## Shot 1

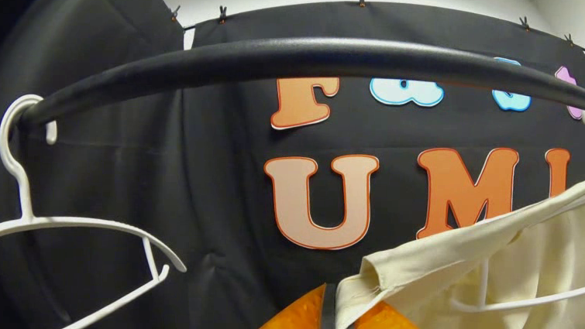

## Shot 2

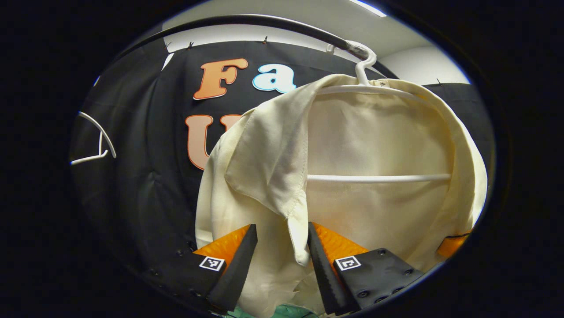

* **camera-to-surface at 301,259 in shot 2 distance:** 8.7 centimeters
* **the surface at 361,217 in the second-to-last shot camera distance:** 68.0 centimeters
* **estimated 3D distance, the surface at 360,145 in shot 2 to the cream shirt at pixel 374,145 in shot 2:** 1.6 centimeters
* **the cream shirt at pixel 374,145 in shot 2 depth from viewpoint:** 10.7 centimeters
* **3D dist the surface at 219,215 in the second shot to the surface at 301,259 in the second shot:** 9.4 centimeters
